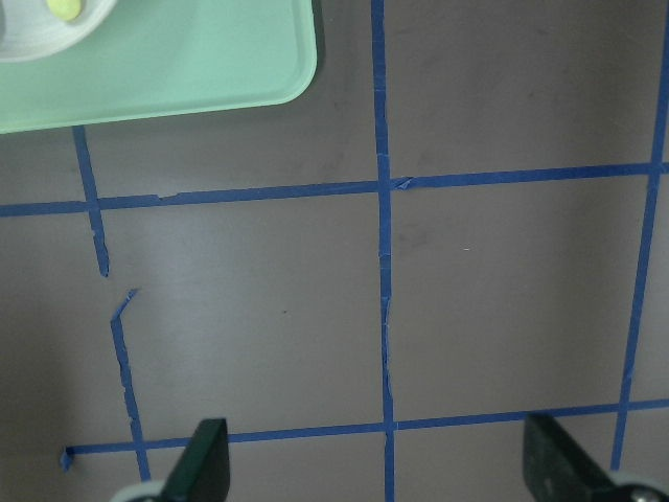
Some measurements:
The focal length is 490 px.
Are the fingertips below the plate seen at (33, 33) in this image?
Yes.
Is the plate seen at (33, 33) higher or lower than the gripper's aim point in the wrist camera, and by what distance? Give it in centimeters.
19.9 centimetres up.
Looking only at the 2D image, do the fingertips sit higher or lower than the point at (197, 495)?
Higher.
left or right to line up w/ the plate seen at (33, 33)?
Left.
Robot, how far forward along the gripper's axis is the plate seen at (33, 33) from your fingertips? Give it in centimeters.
21.7 centimetres.
